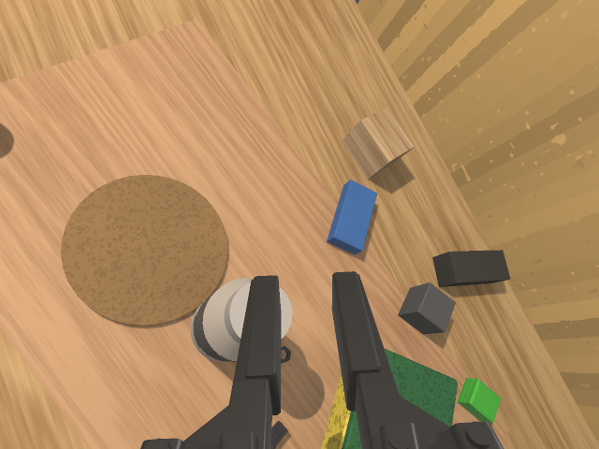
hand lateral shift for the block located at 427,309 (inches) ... 3.8 to the right
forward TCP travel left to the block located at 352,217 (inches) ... 6.8
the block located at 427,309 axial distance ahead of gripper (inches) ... 4.7
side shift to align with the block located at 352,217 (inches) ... 1.8 to the right
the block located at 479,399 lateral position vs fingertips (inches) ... 5.4 to the right
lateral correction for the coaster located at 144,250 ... left
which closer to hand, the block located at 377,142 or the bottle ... bottle
